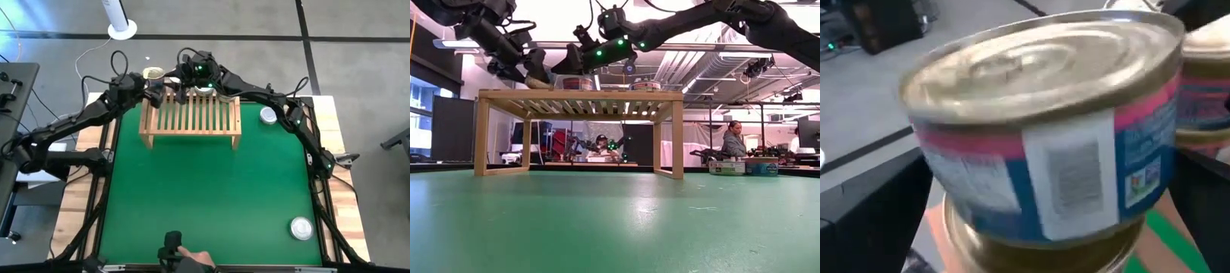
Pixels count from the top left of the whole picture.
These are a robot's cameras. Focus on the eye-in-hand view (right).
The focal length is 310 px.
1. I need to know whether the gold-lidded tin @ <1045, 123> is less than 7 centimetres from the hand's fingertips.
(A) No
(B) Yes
B
